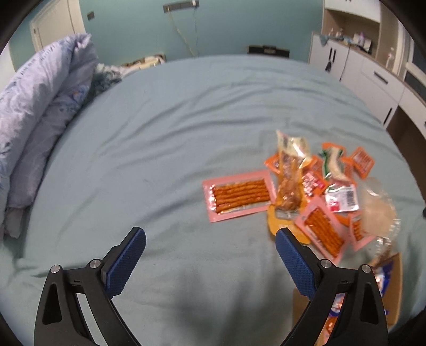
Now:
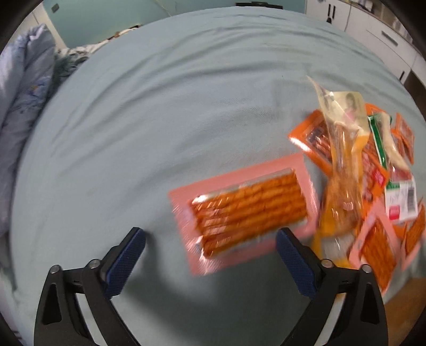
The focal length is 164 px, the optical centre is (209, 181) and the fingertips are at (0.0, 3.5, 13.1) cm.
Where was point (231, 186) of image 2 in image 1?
[231, 181]
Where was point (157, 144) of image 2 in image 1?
[194, 160]
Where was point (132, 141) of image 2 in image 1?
[178, 156]
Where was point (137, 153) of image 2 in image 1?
[181, 163]
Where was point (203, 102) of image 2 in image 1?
[219, 141]
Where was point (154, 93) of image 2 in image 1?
[190, 129]
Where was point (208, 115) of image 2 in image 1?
[222, 148]
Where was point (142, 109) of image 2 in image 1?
[183, 139]
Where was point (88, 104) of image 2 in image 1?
[139, 125]
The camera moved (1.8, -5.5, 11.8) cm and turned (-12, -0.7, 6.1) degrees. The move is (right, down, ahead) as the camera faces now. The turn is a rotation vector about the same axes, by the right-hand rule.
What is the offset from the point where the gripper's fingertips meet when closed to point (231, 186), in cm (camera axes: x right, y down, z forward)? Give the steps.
In image 1: (231, 181)
Lens distortion: small
Without the rotation = (231, 181) rotated by (12, 0.7, -6.1) degrees = (232, 144)
Parallax in y = 144 − 186 = -42 px
Pixels from centre = 144 − 181 = -37 px
Depth = (focal length × move down − pixels from centre × move ahead) / parallax = (164 × (-5.5) − (-37) × 11.8) / (-42) = (-902 − (-436.6)) / (-42) = -465.4 / (-42) = 11.1 cm
Right of the camera = (x − centre x) × depth / focal length = (231 − 209) × 11.1 / 164 = 1.5 cm
Down from the camera = (y − centre y) × depth / focal length = (186 − 181) × 11.1 / 164 = 0.3 cm
From the fingertips = (right, down, depth) − fingertips = (1.5, 0.3, 11.1) − (0.0, 3.5, 13.1) = (1.5, -3.2, -2.0) cm
Between the fingers? no
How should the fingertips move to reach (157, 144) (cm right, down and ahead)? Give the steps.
In image 1: (194, 160)
Lens distortion: too large to triangulate
Depth ≈ 13.6 cm
Right of the camera ≈ -4.6 cm
Down from the camera ≈ -3.2 cm
From the fingertips = (right, down, depth) − fingertips = (-4.6, -3.2, 13.6) − (0.0, 3.5, 13.1) = (-4.6, -6.7, 0.5) cm
Between the fingers? no
